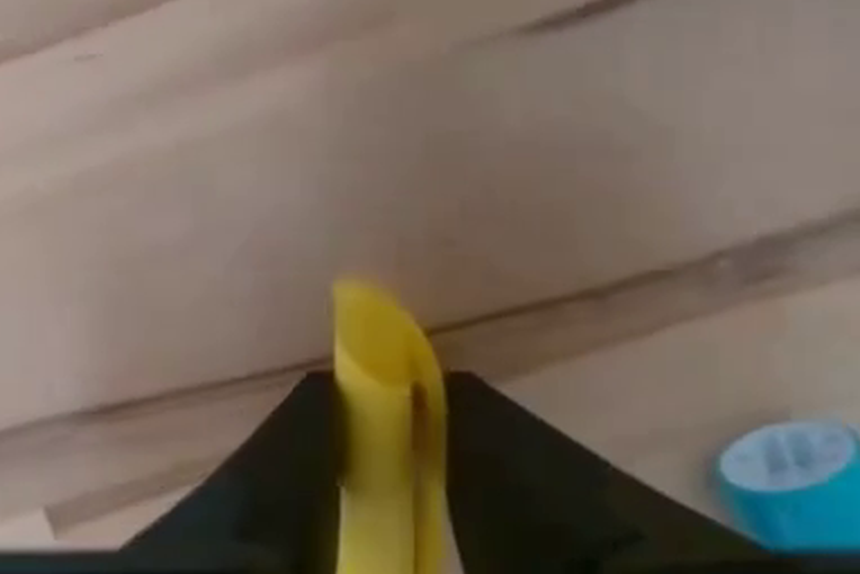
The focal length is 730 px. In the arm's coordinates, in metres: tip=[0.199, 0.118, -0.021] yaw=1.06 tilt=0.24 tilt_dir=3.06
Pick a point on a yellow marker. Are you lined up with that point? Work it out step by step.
Yellow marker: pixel (379, 404)
Spot straight below the gripper: (397, 413)
Error right in the image ≈ -0.002 m
Error up in the image ≈ 0.006 m
Image right, in the arm's axes = (cos(yaw), sin(yaw)) = (cos(1.06), sin(1.06)) = (0.489, 0.872)
Image up, in the arm's axes = (-sin(yaw), cos(yaw)) = (-0.872, 0.489)
Move = error right · image right + error up · image up = -0.002 · (0.489, 0.872) + 0.006 · (-0.872, 0.489) = (-0.006, 0.001) m
Goal = tip + move = (0.199, 0.118) + (-0.006, 0.001) = (0.193, 0.119) m
Distance to move = √((-0.006)² + 0.001²) = 0.006 m
Lined up (within 0.02 m)? 0.006 < 0.02, so yes
